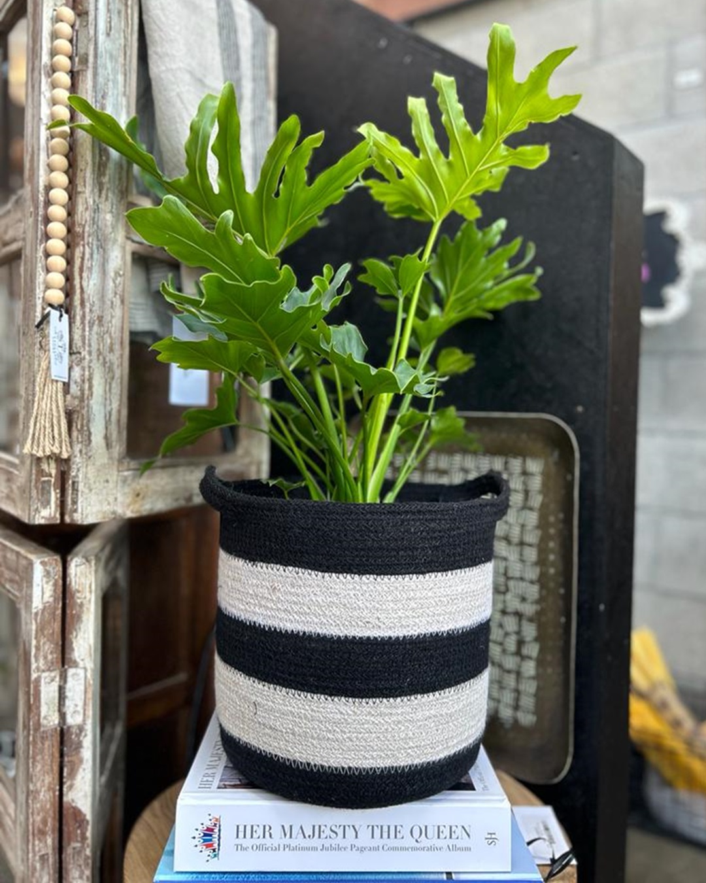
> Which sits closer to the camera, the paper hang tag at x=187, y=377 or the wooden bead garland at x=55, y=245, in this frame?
wooden bead garland
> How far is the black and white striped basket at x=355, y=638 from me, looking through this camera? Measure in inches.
34.6
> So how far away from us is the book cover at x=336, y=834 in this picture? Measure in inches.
35.7
